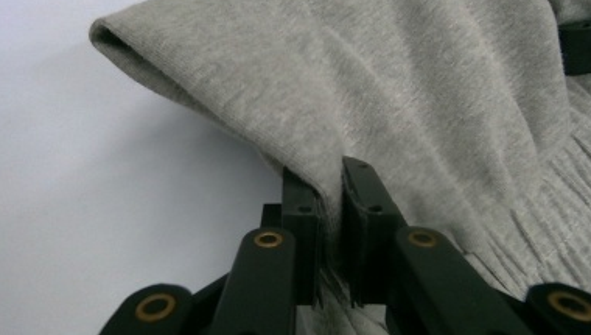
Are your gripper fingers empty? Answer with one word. No
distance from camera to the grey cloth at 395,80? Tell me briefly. 12.5 centimetres.
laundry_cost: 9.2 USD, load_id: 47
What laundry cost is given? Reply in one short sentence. The laundry cost is 9.2 USD.
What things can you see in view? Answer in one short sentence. I can see grey fabric, black gripper fingers, a pale surface and part of a black object at the right edge.
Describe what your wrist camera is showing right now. My black gripper fingers are closed around a fold of soft grey fabric, which has a ribbed section on the right. The fabric is over a plain, pale surface. Another black object is partly visible at the upper right edge.
